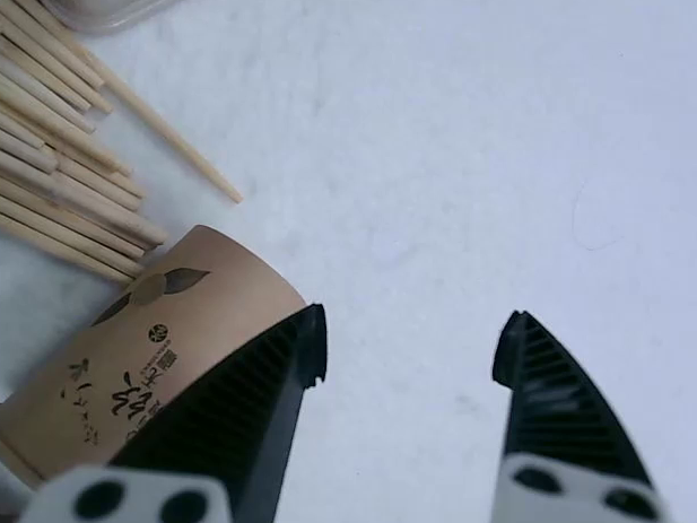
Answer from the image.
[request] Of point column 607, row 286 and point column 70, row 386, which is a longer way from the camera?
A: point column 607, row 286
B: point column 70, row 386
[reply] A
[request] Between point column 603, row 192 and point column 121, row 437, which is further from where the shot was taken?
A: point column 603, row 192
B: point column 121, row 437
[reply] A
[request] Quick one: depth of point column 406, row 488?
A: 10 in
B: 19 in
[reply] A
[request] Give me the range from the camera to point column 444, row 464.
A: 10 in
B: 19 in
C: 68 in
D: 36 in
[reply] A
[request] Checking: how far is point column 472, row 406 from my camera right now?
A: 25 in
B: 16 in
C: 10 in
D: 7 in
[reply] C
